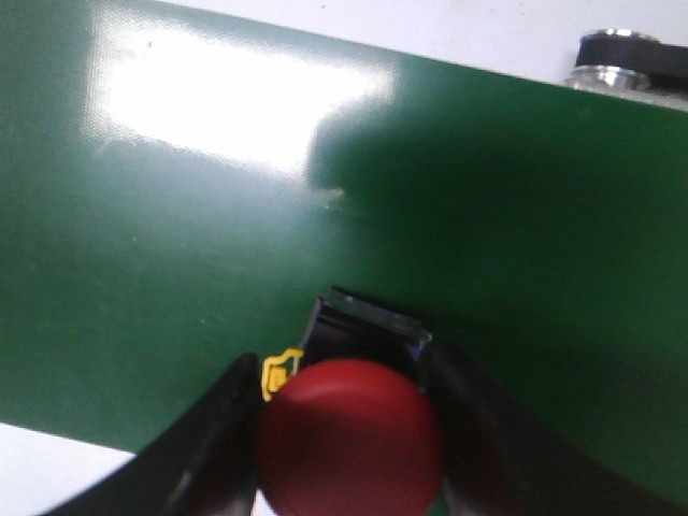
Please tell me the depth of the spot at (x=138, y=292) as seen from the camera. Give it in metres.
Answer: That's 0.179 m.
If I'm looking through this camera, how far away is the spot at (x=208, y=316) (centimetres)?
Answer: 17.8 cm, roughly.
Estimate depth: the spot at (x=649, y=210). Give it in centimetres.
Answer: 16.6 cm, roughly.
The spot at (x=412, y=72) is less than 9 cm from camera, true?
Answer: nope
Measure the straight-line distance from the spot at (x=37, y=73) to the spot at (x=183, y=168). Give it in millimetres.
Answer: It's about 55 mm.
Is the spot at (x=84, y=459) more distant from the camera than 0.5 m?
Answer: nope
